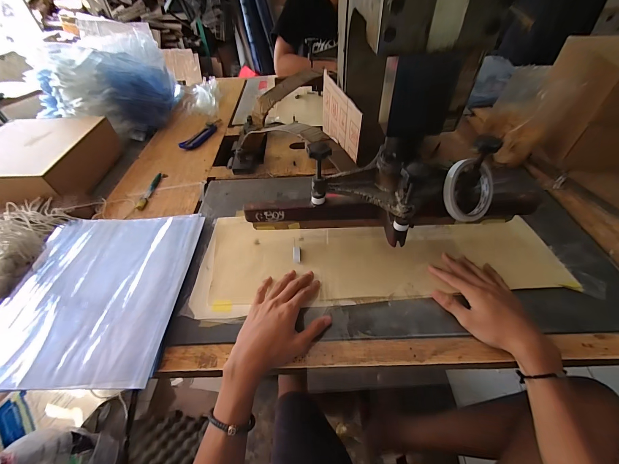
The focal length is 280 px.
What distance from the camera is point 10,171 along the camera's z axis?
0.633m

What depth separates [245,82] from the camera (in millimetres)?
1150

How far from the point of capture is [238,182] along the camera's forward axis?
0.670 meters

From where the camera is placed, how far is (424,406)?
1.049 meters

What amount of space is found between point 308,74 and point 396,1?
2.058 feet

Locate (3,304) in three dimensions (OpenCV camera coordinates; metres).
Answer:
(-0.483, 0.114, 0.445)

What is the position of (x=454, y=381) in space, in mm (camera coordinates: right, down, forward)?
(566, 588, 1104)

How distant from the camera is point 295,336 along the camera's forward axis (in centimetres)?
37.8

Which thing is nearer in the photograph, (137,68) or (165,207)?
(165,207)

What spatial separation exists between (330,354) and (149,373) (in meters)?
0.239

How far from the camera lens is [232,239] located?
536 millimetres

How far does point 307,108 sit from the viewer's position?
931mm

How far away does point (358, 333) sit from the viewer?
15.87 inches

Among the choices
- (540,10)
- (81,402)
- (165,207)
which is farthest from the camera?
(540,10)

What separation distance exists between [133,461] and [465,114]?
158.5 centimetres

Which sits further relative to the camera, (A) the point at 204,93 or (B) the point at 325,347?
(A) the point at 204,93

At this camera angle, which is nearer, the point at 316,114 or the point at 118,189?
the point at 118,189

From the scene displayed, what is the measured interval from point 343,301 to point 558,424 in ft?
0.917

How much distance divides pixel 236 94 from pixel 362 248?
2.864 feet

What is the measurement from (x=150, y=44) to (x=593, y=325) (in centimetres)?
133.0

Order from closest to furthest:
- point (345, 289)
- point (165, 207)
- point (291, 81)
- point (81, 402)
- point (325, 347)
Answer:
1. point (325, 347)
2. point (345, 289)
3. point (165, 207)
4. point (291, 81)
5. point (81, 402)

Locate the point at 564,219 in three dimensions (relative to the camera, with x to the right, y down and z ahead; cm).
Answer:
(48.4, -2.4, 53.6)

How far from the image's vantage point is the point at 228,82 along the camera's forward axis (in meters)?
1.128
